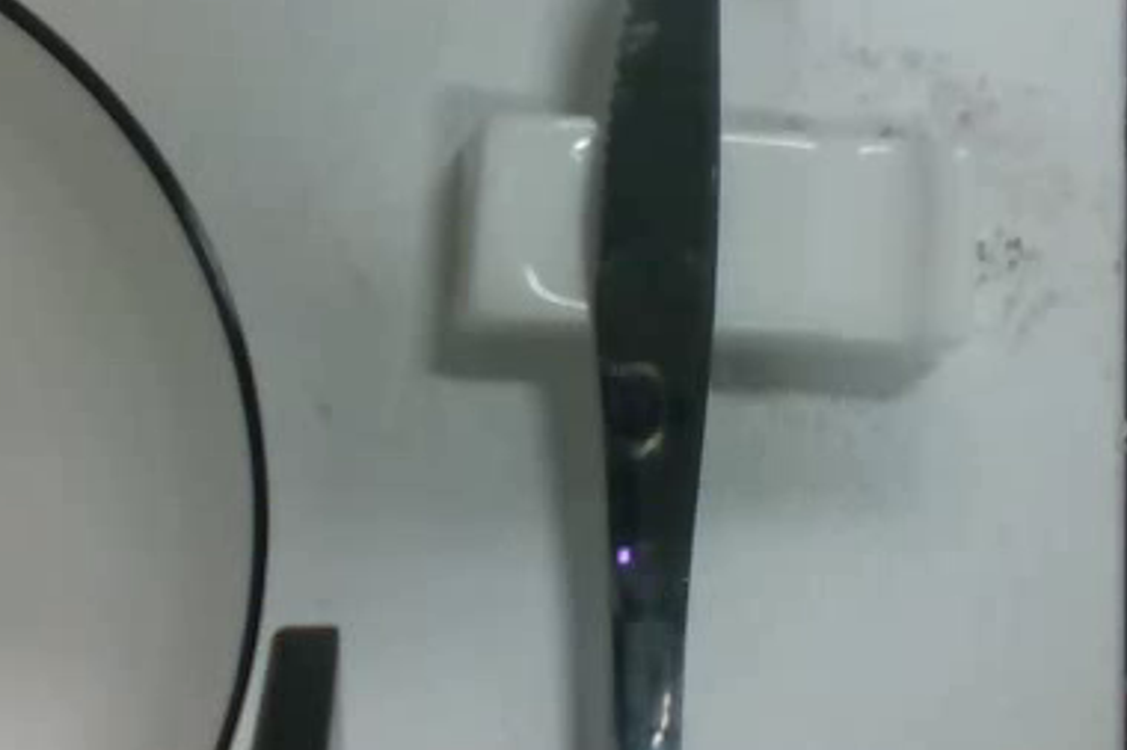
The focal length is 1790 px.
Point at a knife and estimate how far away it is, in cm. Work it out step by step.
Location: (653, 286)
Edge pixels: (600, 377), (706, 382)
Size in pixels = √((706 − 600)² + (382 − 377)²) = 106 px
Actual size ≈ 1.5 cm
Distance = focal length × actual size / size in pixels = 1790 × 1.5 / 106 = 25.3 cm
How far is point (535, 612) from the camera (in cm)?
26.5
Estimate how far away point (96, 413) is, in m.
0.260
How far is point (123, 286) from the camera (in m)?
0.262
